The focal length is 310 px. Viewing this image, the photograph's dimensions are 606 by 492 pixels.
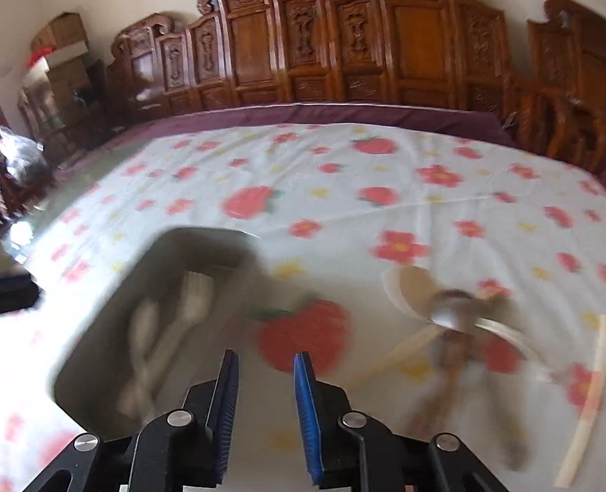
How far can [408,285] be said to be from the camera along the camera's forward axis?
9.61 inches

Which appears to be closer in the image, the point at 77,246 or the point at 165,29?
the point at 77,246

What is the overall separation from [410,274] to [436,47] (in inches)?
43.04

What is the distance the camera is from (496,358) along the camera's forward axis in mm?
203

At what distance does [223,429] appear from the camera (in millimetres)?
71

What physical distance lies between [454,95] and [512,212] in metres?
0.87

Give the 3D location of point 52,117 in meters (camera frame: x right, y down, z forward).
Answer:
(-1.481, -0.873, 1.302)

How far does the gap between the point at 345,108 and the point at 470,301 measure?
979mm

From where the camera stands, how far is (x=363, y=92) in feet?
3.60

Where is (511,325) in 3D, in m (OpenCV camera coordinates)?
(0.189, 0.063, 0.223)

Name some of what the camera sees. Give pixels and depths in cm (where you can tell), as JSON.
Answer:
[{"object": "single pale chopstick", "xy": [590, 397]}, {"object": "tray", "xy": [198, 247], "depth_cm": 30.6}]

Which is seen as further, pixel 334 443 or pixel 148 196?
pixel 148 196

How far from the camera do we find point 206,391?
0.276ft

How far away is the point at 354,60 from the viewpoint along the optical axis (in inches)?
41.08

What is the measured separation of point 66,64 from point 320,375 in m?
2.15

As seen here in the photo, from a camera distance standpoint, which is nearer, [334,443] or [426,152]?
[334,443]

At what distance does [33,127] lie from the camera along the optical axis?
1244 mm

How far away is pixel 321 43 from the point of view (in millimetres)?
1050
